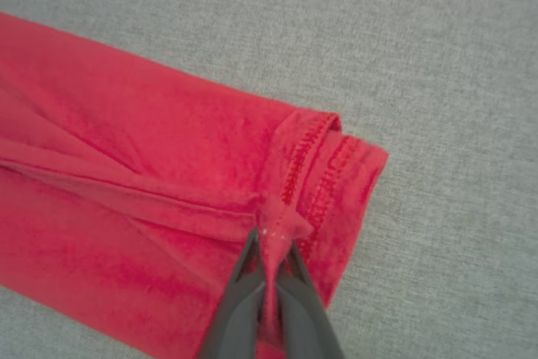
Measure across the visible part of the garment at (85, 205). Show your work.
Actual size ~ 12.7 cm
Opposite edges: (54, 308), (131, 54)
Size in the image = sqrt((131 - 54)**2 + (308 - 54)**2) = 265 px
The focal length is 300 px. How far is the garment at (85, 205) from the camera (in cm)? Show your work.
Distance = focal length * actual size / size in the image = 300 * 12.7 / 265 = 14.4 cm
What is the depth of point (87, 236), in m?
0.141
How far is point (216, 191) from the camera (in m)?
0.126
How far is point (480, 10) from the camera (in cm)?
13.4
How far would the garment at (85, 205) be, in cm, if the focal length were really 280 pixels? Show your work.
Distance = focal length * actual size / size in the image = 280 * 12.7 / 265 = 13.4 cm
